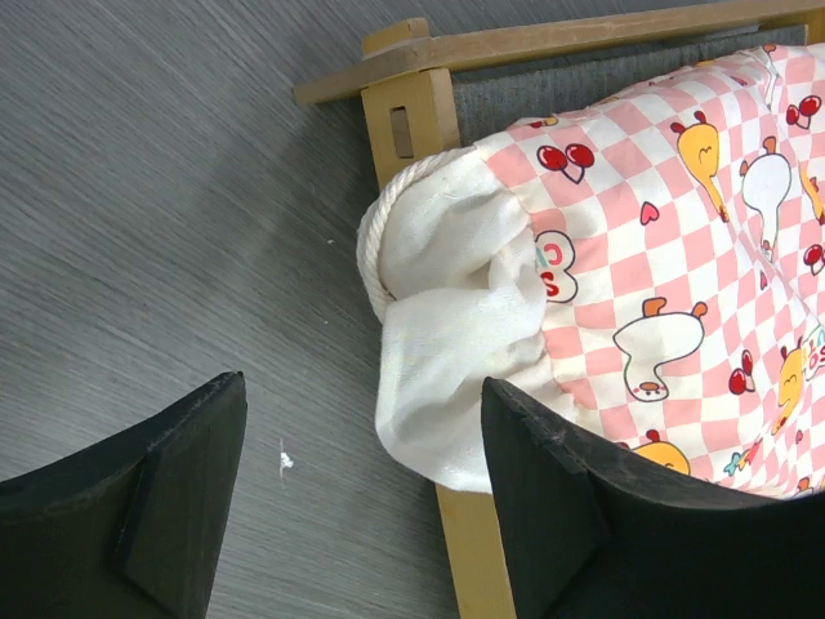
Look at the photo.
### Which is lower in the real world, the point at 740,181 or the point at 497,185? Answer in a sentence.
The one that's lower is the point at 497,185.

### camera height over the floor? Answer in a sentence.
The camera is 0.277 metres above the floor.

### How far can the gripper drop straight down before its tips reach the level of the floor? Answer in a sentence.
To bring its tips level with the floor, the hand must descend 0.154 metres.

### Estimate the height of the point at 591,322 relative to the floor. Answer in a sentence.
Relative to the floor, the height of the point at 591,322 is 0.130 metres.

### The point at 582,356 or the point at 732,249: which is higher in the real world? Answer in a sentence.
The one that's higher is the point at 732,249.

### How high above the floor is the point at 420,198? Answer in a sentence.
The point at 420,198 is 0.105 metres above the floor.

